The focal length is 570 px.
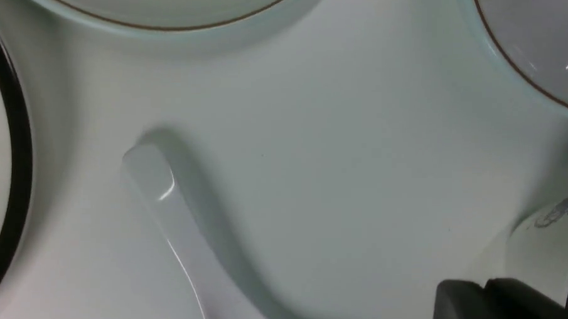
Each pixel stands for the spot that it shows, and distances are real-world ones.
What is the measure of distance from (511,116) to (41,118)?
0.197 meters

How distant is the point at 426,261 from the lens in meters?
0.248

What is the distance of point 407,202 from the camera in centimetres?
24.6

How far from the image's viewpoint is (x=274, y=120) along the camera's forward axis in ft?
0.782

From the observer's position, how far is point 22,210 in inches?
8.26

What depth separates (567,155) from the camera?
25.3 cm

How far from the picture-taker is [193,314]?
0.238 meters

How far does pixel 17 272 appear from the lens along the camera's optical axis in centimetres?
22.9

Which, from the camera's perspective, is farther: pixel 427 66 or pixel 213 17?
pixel 427 66

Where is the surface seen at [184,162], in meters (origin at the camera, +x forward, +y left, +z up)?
(0.235, 0.042, -0.001)

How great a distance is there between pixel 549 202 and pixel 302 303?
0.383ft

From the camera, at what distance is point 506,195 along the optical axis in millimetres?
251

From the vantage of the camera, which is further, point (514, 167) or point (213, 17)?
point (514, 167)

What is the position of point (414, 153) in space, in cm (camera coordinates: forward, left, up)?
(24.6, -5.6, 0.2)

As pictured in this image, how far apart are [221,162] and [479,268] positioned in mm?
122

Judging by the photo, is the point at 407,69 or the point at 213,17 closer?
the point at 213,17

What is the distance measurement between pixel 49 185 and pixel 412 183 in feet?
0.500

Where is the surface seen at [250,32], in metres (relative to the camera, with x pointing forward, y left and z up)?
(0.235, 0.014, 0.052)

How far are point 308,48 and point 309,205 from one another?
0.066 m

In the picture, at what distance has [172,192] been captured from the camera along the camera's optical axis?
0.762ft

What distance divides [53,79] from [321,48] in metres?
0.110
